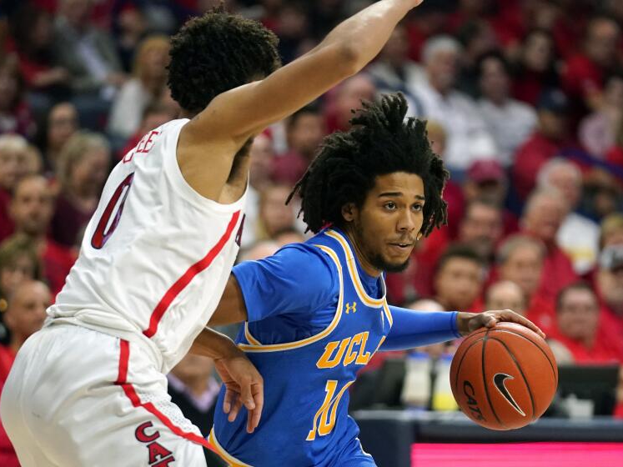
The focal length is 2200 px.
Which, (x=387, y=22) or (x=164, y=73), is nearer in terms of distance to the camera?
(x=387, y=22)

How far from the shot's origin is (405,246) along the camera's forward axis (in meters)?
7.25

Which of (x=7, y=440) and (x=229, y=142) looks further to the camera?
(x=7, y=440)

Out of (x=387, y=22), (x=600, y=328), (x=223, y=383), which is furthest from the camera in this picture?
(x=600, y=328)

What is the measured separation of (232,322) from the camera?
21.9 feet

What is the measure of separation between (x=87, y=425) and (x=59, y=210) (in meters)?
9.74

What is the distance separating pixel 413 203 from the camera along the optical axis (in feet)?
24.0

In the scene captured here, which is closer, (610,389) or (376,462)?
(376,462)

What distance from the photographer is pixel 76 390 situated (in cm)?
558

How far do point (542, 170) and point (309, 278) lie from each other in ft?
42.7

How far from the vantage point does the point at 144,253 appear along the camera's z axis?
5806 millimetres

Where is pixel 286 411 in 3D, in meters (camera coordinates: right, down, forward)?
(-0.08, 0.57, 7.06)

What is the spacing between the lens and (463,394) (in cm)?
767

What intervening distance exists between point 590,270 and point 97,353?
12582mm

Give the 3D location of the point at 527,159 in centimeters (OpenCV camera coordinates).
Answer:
(203, -69, 2064)

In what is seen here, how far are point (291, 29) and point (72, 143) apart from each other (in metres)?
5.90

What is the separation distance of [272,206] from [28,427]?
9.60 metres

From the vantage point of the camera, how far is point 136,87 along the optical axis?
18101 mm

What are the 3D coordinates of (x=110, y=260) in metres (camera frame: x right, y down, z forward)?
(-0.53, 0.07, 5.84)

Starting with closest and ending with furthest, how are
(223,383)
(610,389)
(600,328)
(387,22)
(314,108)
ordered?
(387,22)
(223,383)
(610,389)
(600,328)
(314,108)

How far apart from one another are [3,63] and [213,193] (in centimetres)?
1184

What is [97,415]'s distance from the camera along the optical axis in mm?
5602

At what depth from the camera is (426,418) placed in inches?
400
